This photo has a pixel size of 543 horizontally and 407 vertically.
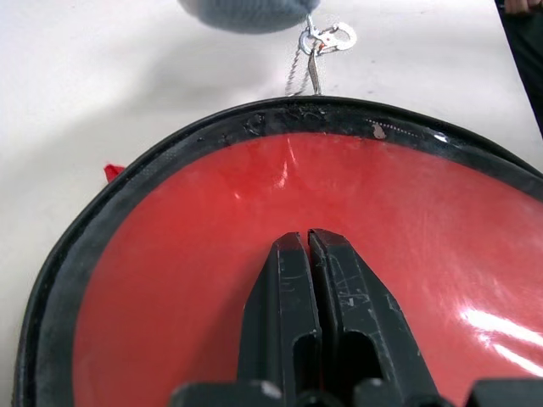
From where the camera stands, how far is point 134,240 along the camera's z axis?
4.35 inches

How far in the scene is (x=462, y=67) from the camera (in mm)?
212

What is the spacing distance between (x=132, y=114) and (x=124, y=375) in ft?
0.473

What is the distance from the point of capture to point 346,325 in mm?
61

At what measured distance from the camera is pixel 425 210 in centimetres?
11.9

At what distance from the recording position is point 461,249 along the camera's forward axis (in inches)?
4.36

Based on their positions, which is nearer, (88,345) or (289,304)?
(289,304)

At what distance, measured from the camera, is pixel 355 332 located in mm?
60

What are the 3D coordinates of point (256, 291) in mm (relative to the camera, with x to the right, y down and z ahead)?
(-3, 19, 75)

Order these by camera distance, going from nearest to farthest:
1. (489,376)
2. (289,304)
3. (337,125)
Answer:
(289,304)
(489,376)
(337,125)

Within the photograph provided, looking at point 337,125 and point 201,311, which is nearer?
point 201,311

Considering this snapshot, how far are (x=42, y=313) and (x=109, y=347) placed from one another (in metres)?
0.021

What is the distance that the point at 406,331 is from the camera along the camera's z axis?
2.40 inches

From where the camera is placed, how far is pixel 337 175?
0.418ft

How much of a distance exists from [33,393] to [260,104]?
0.396 feet

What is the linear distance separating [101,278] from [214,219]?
0.129ft

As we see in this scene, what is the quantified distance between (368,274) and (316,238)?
0.083ft

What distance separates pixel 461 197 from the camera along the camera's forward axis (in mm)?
124

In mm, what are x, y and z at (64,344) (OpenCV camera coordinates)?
(-56, 38, 90)

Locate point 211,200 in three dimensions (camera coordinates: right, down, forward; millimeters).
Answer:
(-21, -2, 120)

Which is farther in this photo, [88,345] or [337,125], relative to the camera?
[337,125]

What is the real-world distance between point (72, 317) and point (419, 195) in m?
0.121

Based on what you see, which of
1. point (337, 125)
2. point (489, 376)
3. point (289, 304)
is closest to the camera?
point (289, 304)
